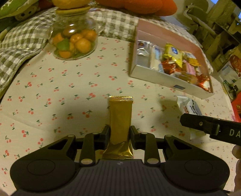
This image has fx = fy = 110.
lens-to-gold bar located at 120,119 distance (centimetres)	15.6
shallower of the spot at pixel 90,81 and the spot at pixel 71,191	spot at pixel 71,191
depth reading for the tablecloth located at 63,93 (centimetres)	19.8
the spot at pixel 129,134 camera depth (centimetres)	14.4
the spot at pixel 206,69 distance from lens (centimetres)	27.4
